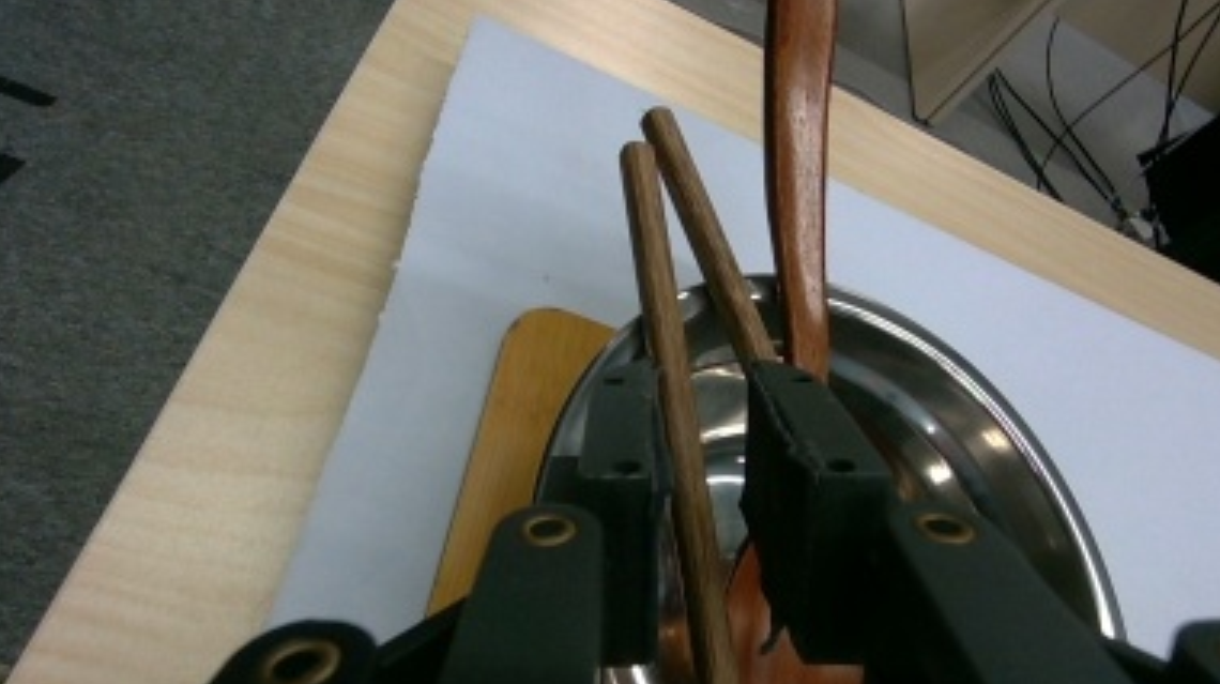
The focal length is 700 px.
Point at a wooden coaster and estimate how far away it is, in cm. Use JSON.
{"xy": [512, 403], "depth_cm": 17.0}
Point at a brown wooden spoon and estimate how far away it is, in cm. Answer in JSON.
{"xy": [797, 142], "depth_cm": 15.1}
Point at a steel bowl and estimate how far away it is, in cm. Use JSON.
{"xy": [990, 451], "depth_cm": 17.0}
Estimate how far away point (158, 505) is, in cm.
15.1
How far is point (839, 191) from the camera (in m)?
0.266
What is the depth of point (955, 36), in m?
1.617
